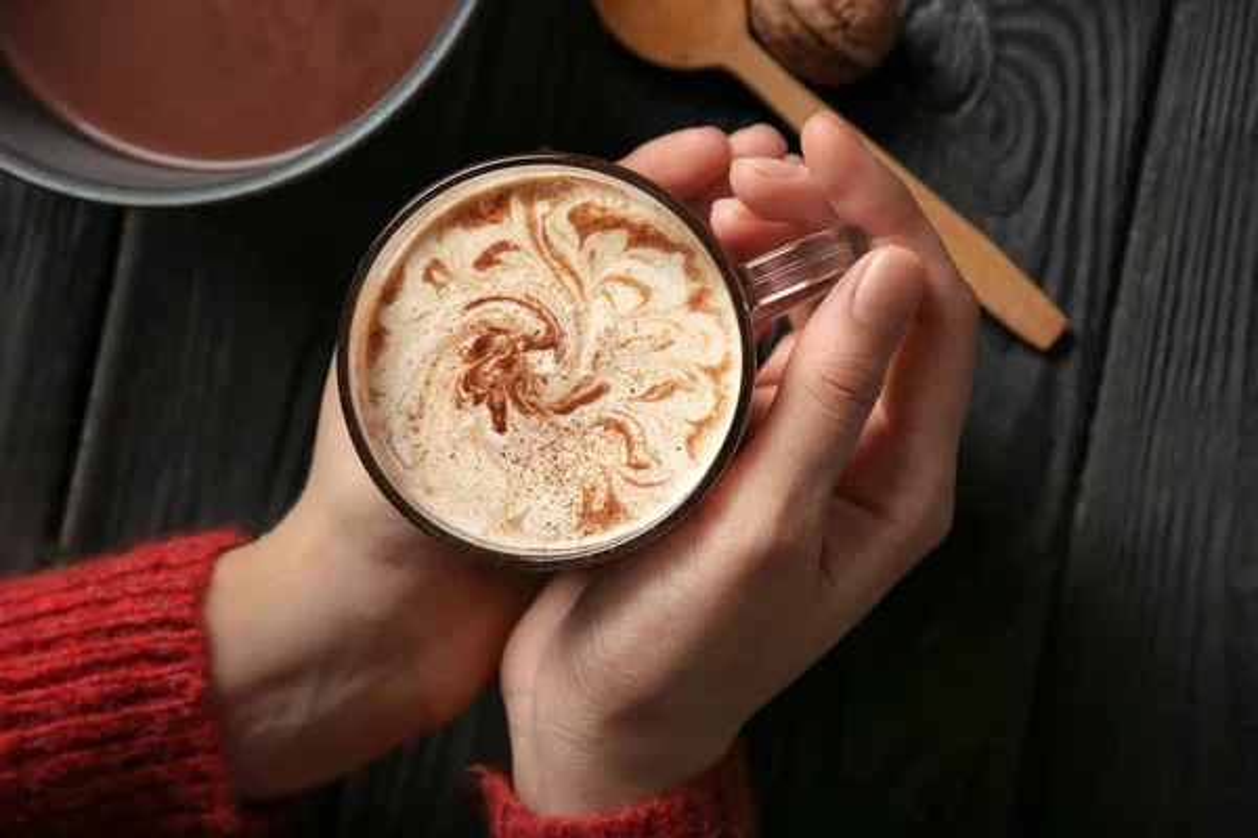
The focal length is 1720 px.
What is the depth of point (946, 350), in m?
0.397
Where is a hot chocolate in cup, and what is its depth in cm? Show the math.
Pixel: (556, 355)
Edges: (351, 430), (866, 246)
Size in the image = √((866 - 351)² + (430 - 246)²) = 547 px
True size ≈ 12.0 cm
Depth = focal length × true size / size in the image = 1720 × 12.0 / 547 = 37.7 cm
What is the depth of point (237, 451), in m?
0.458
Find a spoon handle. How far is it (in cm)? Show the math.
Pixel: (950, 223)
Edges: (736, 47), (1059, 336)
Size in the image = √((1059 - 736)² + (336 - 47)²) = 433 px
True size ≈ 11.0 cm
Depth = focal length × true size / size in the image = 1720 × 11.0 / 433 = 43.7 cm
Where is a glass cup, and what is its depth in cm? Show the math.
Pixel: (741, 279)
Edges: (342, 401), (866, 250)
Size in the image = √((866 - 342)² + (401 - 250)²) = 545 px
True size ≈ 11.9 cm
Depth = focal length × true size / size in the image = 1720 × 11.9 / 545 = 37.6 cm
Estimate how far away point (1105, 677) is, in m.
0.457
